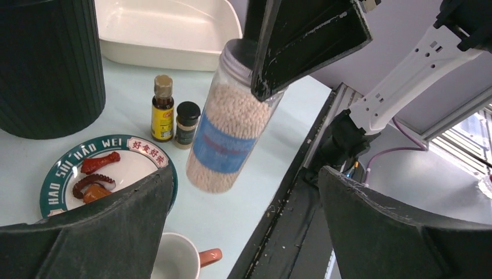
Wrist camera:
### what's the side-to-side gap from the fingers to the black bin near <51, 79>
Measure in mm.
272 mm to the left.

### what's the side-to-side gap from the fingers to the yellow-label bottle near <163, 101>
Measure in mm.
138 mm to the left.

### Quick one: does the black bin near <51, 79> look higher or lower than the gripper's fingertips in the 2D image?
Higher.

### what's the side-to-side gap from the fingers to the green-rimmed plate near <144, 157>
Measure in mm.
191 mm to the left.

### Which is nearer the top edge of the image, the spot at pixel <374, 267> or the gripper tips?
The gripper tips.

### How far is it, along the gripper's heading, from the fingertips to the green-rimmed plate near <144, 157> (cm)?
Roughly 19.4 cm.

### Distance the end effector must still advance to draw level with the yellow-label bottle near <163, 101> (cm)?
Roughly 23.3 cm.

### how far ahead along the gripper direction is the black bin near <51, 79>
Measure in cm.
Roughly 20.6 cm.

